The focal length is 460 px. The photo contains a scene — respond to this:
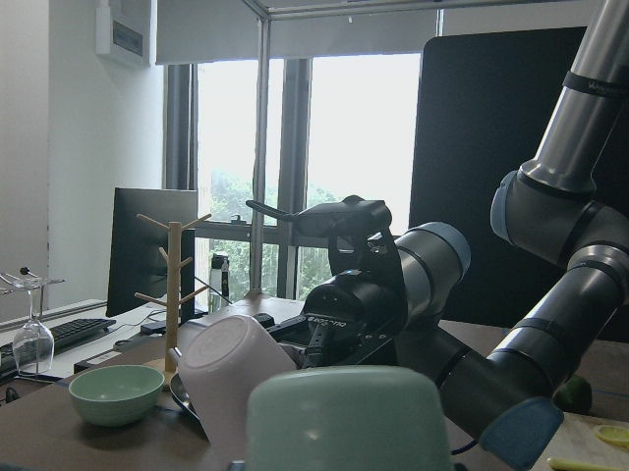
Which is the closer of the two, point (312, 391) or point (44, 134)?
point (312, 391)

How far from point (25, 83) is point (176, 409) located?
7.250 ft

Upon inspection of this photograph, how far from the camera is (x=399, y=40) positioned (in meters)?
2.526

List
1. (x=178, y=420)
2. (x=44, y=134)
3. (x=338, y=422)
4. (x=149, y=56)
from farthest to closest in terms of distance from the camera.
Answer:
(x=149, y=56) > (x=44, y=134) > (x=178, y=420) > (x=338, y=422)

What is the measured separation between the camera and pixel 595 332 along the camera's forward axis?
0.564 meters

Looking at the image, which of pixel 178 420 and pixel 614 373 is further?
pixel 614 373

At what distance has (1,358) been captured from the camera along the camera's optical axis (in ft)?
3.541

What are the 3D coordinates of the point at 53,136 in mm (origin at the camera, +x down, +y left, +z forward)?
(-511, 1315, 2296)

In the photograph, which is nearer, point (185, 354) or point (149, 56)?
point (185, 354)

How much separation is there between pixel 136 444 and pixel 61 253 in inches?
82.07

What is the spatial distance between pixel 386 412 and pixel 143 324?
143.5 centimetres

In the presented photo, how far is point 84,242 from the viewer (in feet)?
8.359

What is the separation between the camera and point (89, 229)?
2580mm

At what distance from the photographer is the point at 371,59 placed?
2.798 m

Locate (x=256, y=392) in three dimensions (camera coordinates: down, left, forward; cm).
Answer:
(4.5, 1.7, 13.5)

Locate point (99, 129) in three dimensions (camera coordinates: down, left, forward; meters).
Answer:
(-0.621, 1.221, 2.593)

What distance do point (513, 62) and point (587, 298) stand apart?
2073 mm

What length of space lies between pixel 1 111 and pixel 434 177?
2.259 metres

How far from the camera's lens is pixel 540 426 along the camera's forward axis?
465 mm

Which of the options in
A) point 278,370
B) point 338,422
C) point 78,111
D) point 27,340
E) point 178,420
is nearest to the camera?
point 338,422

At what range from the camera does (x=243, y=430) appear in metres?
0.301

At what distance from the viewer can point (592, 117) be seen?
2.301 ft

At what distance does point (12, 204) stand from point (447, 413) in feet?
8.259
